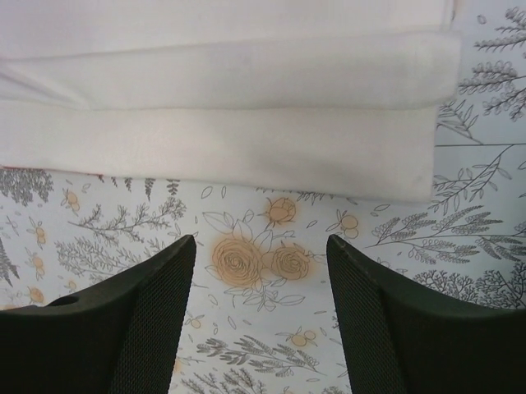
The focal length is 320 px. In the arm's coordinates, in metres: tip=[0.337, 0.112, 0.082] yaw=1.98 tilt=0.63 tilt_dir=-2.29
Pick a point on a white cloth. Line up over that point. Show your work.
White cloth: at (343, 152)
Going straight down, the gripper lands at: (293, 198)
Offset right in the image ≈ 0.030 m
Offset up in the image ≈ 0.033 m
Image right, in the arm's axes = (cos(yaw), sin(yaw)) = (cos(1.98), sin(1.98)) = (-0.398, 0.917)
Image up, in the arm's axes = (-sin(yaw), cos(yaw)) = (-0.917, -0.398)
Move = offset right * image right + offset up * image up = 0.030 * (-0.398, 0.917) + 0.033 * (-0.917, -0.398) = (-0.042, 0.014) m
New position = tip + move = (0.337, 0.112) + (-0.042, 0.014) = (0.295, 0.126) m
Length of the move = sqrt((-0.042)^2 + 0.014^2) = 0.044 m
Already lined up (within 0.02 m)? 0.044 >= 0.02, so no
